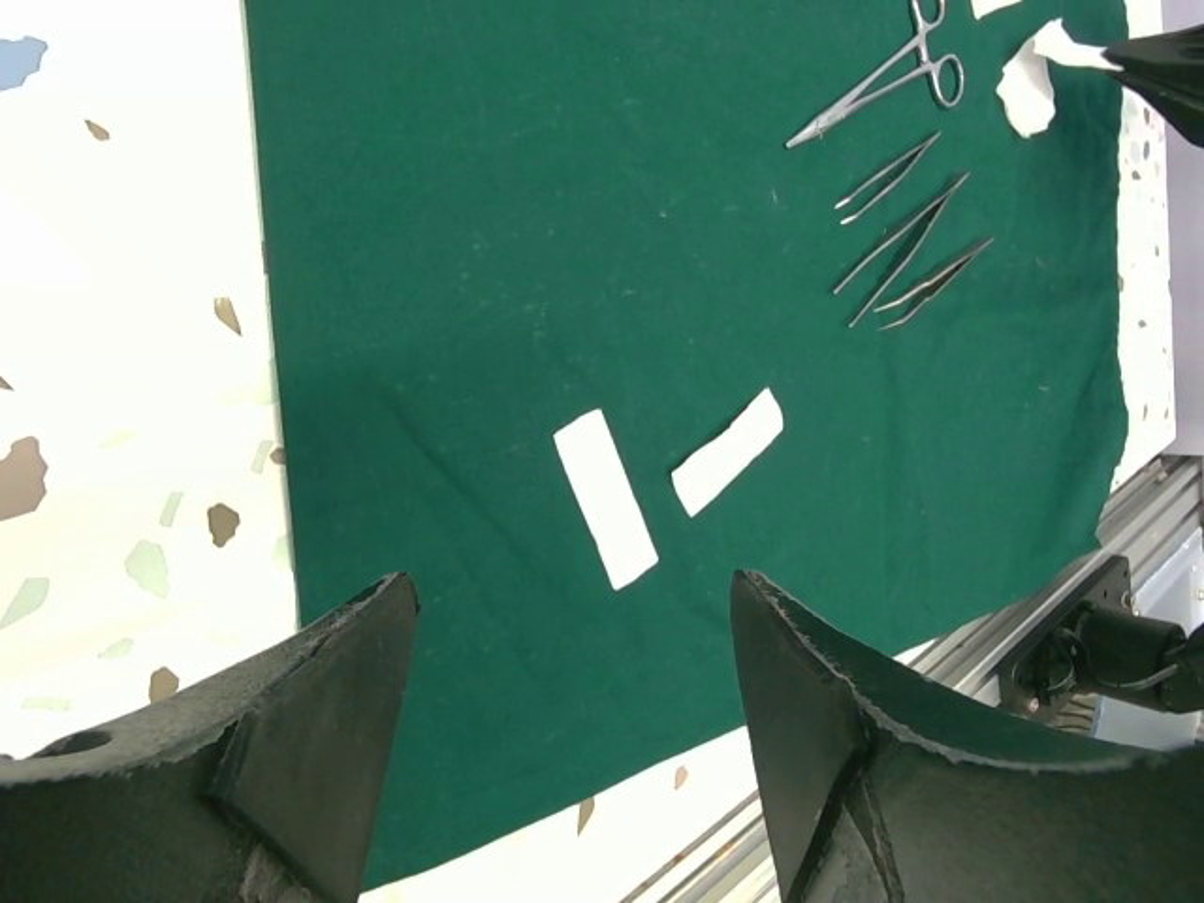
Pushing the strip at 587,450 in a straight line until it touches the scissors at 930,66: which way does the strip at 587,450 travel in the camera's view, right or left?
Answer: Right.
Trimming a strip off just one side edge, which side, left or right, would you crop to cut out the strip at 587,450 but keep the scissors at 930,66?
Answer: Left.
